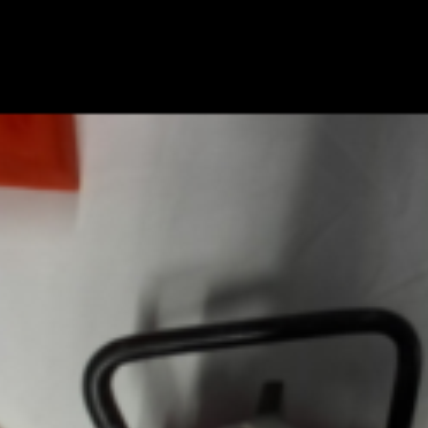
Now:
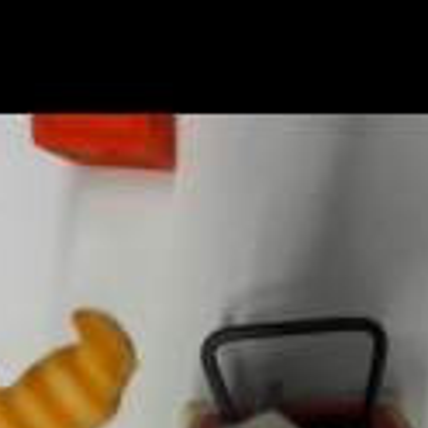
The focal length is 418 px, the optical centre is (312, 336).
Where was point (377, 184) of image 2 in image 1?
[423, 213]
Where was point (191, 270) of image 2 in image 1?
hidden
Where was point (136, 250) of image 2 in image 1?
[20, 318]
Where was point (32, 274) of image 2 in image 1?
out of view
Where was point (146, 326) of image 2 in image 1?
out of view
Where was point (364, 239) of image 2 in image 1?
[397, 300]
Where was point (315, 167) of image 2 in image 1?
[322, 183]
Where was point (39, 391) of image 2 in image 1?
out of view
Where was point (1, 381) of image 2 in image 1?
out of view
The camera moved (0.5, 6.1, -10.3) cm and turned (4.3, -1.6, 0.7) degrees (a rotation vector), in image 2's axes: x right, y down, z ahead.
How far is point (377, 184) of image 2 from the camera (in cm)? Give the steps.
In image 1: (423, 213)
Lens distortion: small
Corrected for the turn = (423, 213) rotated by (-4.3, 1.6, -0.7) degrees = (432, 244)
Shift in y = 244 − 184 = 60 px
Pixels from centre = 244 − 336 = -92 px
Depth = (focal length × move down − pixels from centre × move ahead) / shift = (418 × 6.1 − (-92) × (-10.3)) / 60 = (2549.8 − 947.6) / 60 = 1602.2 / 60 = 26.7 cm
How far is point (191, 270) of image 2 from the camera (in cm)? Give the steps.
In image 1: hidden, so can't triangulate
Depth ≈ 26.9 cm
